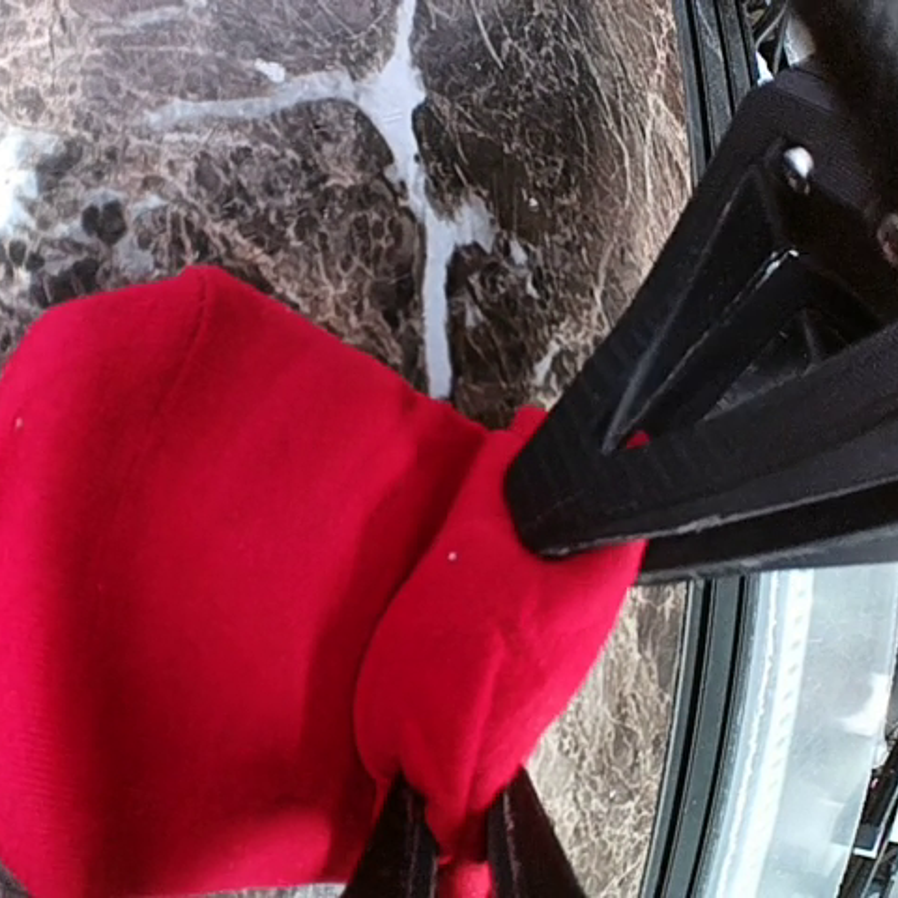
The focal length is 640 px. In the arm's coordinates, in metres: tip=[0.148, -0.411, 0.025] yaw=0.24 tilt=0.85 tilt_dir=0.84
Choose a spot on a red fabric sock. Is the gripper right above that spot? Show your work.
Red fabric sock: pixel (247, 597)
Where the gripper would land: (409, 762)
Offset right in the picture ≈ -0.030 m
Offset up in the picture ≈ 0.034 m
Picture right, in the arm's axes = (cos(yaw), sin(yaw)) = (cos(0.24), sin(0.24)) = (0.971, 0.238)
Picture up, in the arm's axes = (-sin(yaw), cos(yaw)) = (-0.238, 0.971)
Move = offset right * picture right + offset up * picture up = -0.030 * (0.971, 0.238) + 0.034 * (-0.238, 0.971) = (-0.037, 0.026) m
Goal = tip + move = (0.148, -0.411) + (-0.037, 0.026) = (0.111, -0.385) m
Distance to move = sqrt((-0.037)^2 + 0.026^2) = 0.045 m
Lined up (within 0.02 m)? 0.045 >= 0.02, so no
